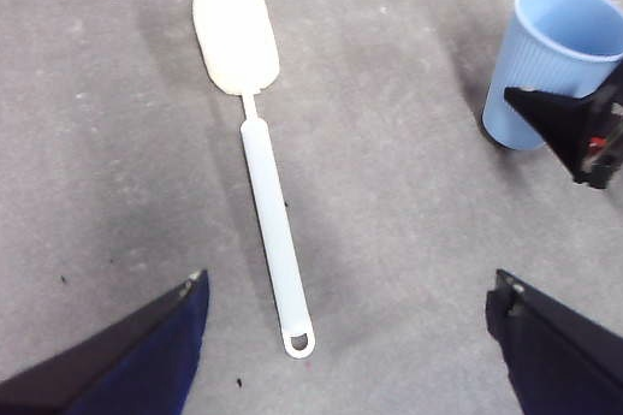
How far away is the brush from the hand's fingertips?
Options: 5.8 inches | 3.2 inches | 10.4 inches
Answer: 10.4 inches
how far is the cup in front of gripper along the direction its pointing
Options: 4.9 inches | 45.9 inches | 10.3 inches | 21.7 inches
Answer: 10.3 inches
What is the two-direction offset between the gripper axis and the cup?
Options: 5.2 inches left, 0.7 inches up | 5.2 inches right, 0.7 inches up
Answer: 5.2 inches right, 0.7 inches up
